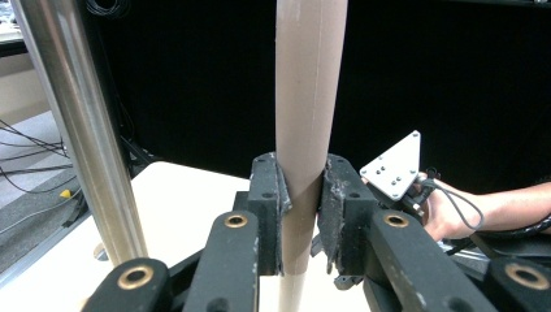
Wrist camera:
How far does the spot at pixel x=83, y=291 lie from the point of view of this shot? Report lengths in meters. 0.390 m.
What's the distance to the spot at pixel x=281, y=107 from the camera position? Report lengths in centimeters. 8.6 cm.
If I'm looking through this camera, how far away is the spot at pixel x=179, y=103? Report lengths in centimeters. 119.9 cm.
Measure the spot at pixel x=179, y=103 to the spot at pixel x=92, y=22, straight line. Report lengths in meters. 0.417 m.
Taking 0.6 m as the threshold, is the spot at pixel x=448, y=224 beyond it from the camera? Nope.
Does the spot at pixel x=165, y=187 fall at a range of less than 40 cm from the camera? Nope.
